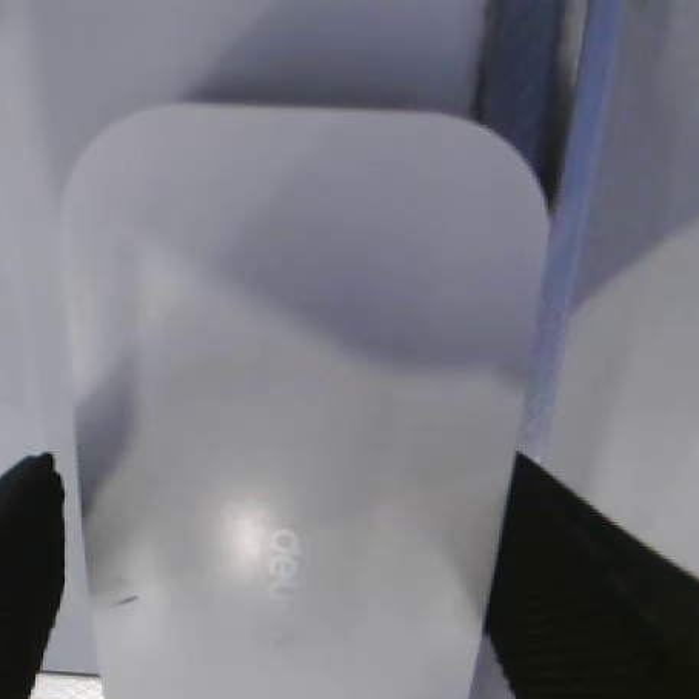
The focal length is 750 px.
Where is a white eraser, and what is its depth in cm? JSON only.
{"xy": [301, 402], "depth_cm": 10.3}
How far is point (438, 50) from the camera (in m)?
0.12
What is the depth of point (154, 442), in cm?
10.8
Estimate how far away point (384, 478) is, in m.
0.11
